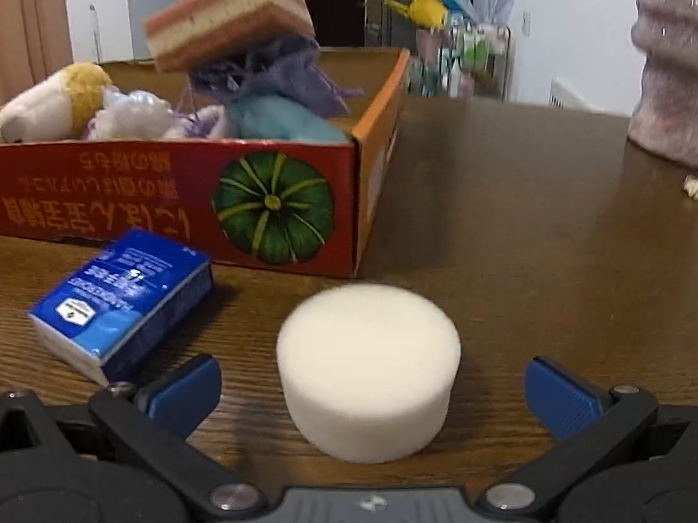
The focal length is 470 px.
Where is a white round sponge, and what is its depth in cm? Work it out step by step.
Position in the image: (368, 371)
Opposite edges: (278, 373), (457, 373)
Apparent size = 457 − 278 = 179 px
Real size ≈ 5.4 cm
Depth = focal length × real size / apparent size = 470 × 5.4 / 179 = 14.2 cm
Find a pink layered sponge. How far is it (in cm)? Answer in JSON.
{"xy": [228, 15], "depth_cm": 19.8}
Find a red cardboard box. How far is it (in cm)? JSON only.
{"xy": [134, 197], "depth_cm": 21.5}
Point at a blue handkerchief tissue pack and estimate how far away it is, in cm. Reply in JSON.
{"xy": [121, 305], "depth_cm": 16.8}
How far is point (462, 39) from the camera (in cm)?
168.9
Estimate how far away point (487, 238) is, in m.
0.260
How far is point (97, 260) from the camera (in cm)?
19.1
